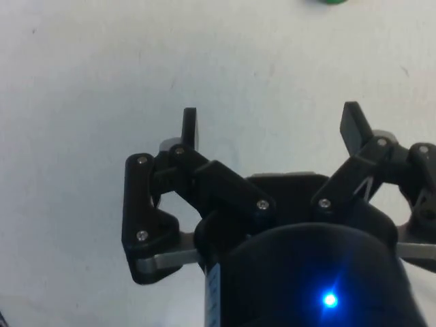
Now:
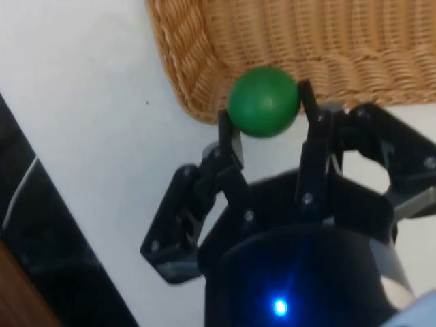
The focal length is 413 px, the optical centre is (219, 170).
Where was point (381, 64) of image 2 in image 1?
out of view
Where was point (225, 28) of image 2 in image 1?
out of view
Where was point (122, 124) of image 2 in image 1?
out of view
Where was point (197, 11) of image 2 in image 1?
out of view
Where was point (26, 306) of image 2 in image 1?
out of view
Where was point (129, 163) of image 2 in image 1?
out of view
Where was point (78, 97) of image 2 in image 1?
out of view
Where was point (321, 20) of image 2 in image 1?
out of view
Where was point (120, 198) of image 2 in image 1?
out of view
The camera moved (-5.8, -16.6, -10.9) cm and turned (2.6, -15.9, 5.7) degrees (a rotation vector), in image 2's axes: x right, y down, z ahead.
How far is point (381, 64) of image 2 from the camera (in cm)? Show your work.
Match in image 1: out of view, so can't triangulate
Estimated depth: about 36.2 cm
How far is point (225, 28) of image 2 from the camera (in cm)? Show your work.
Match in image 1: out of view, so can't triangulate
Estimated depth: about 37.9 cm
